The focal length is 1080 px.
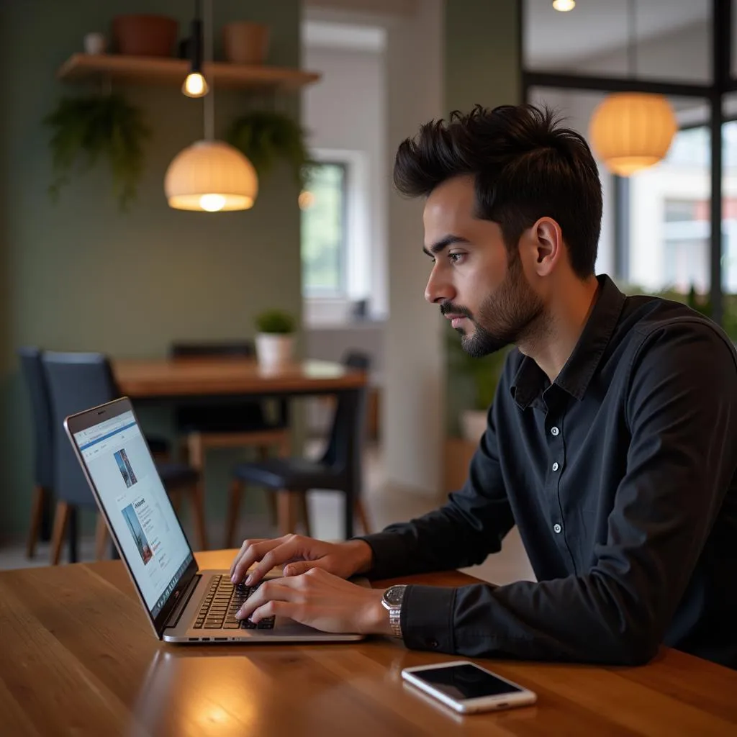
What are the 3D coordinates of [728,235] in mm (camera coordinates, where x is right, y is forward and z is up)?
(2192, 6566, 808)

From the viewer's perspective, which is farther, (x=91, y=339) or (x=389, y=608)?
(x=91, y=339)

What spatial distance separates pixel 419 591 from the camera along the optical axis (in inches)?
47.1

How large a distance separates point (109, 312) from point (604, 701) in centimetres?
423

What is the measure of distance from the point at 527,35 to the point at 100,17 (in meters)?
2.21

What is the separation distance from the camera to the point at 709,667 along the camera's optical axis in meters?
1.11

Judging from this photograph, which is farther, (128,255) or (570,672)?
(128,255)

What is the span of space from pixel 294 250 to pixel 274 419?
32.9 inches

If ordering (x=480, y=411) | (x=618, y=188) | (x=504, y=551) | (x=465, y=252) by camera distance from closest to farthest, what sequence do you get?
(x=465, y=252) → (x=504, y=551) → (x=480, y=411) → (x=618, y=188)

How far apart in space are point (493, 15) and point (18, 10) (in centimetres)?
234

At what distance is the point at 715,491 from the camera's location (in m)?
1.21

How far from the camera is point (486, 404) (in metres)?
5.53

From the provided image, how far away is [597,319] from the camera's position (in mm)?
1417

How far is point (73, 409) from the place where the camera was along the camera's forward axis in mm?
3691

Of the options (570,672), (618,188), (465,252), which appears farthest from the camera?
(618,188)

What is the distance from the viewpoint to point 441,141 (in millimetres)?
1384

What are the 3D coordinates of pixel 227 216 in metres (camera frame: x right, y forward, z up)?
(-0.67, 5.12, 0.72)

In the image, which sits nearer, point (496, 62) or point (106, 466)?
point (106, 466)

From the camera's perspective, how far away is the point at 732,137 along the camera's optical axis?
6.16 meters

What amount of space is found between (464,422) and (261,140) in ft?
5.75

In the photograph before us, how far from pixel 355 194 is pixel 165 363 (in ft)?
15.9

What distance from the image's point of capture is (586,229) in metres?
1.43

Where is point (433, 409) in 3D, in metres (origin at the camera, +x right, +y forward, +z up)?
(0.34, 5.71, -0.22)
